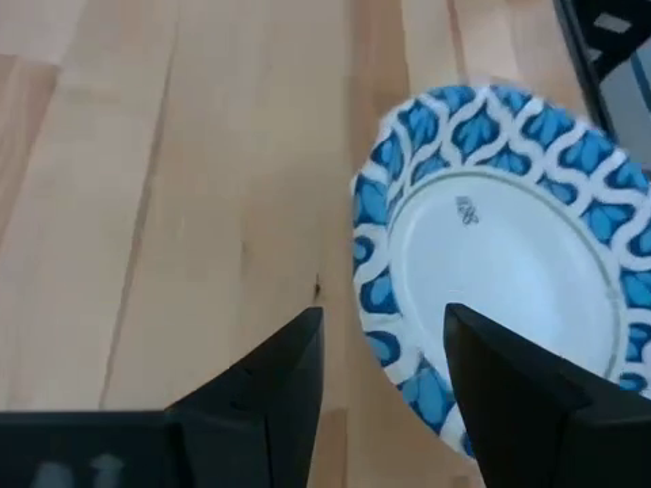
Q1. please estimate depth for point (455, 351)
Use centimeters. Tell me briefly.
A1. Point (455, 351) lies at roughly 9.5 cm from the camera.

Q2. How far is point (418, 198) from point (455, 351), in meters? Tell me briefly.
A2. The real-world distance between point (418, 198) and point (455, 351) is approximately 0.137 m.

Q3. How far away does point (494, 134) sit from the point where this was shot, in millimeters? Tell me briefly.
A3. From where the picture was taken, point (494, 134) is about 225 mm away.

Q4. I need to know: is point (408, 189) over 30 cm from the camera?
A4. no

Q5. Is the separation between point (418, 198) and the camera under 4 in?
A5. no

